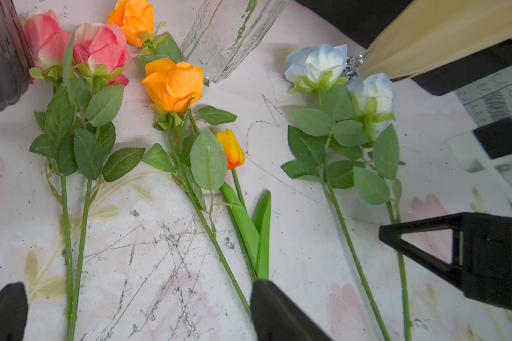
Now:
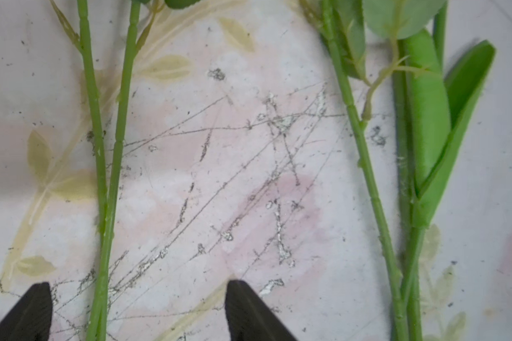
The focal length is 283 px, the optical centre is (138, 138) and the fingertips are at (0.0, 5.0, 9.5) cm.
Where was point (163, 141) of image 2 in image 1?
[107, 253]
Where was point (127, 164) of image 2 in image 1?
[85, 269]
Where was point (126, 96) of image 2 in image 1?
[85, 227]
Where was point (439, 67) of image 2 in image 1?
[241, 202]
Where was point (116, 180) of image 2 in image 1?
[79, 280]
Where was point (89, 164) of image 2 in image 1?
[62, 270]
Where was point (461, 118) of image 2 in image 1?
[262, 228]
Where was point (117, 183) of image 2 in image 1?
[79, 282]
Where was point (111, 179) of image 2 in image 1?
[75, 279]
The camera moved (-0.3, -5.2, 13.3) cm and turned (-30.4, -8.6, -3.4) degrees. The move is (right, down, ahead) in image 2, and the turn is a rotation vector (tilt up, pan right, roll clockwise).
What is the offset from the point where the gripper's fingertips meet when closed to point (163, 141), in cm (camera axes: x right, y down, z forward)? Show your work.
Same point in image 1: (107, 253)
Lens distortion: small, but non-square pixels can throw off triangulation
Depth ≈ 16.1 cm
Right of the camera = (x - centre x) × depth / focal length = (163 - 138) × 16.1 / 283 = 1.4 cm
Down from the camera = (y - centre y) × depth / focal length = (141 - 138) × 16.1 / 283 = 0.2 cm
Offset = (right, down, depth) - fingertips = (1.4, 0.2, 16.1) - (0.0, 5.0, 9.5) = (1.4, -4.8, 6.6) cm
Would closing now pinch that exact spot? no
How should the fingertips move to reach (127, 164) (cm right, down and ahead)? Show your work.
Same point in image 1: (85, 269)
Lens distortion: small, but non-square pixels can throw off triangulation
Depth ≈ 16.0 cm
Right of the camera = (x - centre x) × depth / focal length = (127 - 138) × 16.0 / 283 = -0.6 cm
Down from the camera = (y - centre y) × depth / focal length = (164 - 138) × 16.0 / 283 = 1.5 cm
Offset = (right, down, depth) - fingertips = (-0.6, 1.5, 16.0) - (0.0, 5.0, 9.5) = (-0.6, -3.5, 6.5) cm
Would closing now pinch that exact spot? no
